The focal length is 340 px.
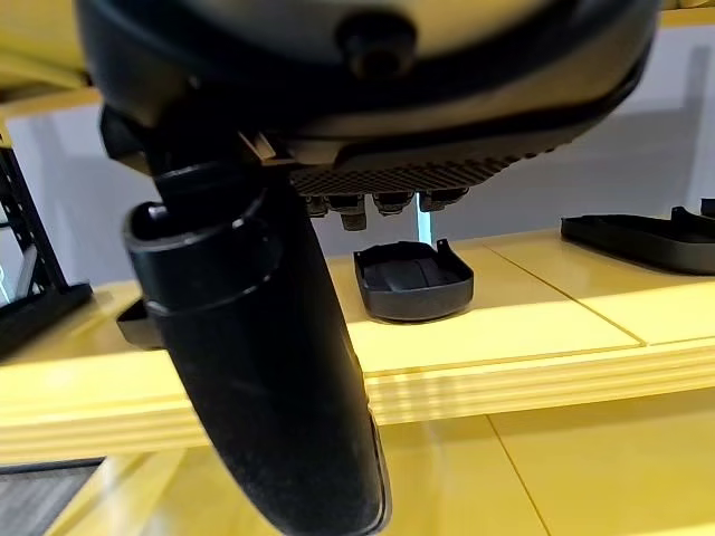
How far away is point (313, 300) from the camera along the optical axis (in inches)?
2.68

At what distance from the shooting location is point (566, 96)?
0.169ft

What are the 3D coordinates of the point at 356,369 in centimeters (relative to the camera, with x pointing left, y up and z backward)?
(0.0, -2.3, -8.2)

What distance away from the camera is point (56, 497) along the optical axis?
2.984 feet

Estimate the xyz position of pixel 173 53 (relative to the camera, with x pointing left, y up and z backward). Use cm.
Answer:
(2.5, 3.0, -4.5)

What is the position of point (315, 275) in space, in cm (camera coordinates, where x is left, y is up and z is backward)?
(0.9, 0.1, -7.0)

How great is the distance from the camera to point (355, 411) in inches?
3.09

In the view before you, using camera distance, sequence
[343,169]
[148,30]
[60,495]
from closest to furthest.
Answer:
[148,30], [343,169], [60,495]

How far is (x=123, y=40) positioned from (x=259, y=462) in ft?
0.253

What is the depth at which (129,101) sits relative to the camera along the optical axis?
5.3cm

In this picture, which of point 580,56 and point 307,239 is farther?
point 307,239

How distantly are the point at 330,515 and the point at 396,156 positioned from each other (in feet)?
0.268

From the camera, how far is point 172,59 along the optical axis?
4.5 cm

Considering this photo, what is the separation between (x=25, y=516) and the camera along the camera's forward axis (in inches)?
34.04

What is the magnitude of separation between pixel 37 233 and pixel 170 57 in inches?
34.30

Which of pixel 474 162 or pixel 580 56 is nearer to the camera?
pixel 580 56

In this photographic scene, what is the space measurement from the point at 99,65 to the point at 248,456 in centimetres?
7.5

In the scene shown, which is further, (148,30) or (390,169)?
(390,169)

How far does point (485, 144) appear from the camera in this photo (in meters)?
0.059

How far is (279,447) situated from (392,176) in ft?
0.204

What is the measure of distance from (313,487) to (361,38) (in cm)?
8.5

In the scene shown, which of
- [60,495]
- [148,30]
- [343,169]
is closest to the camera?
[148,30]

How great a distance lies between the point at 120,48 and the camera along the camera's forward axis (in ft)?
0.151
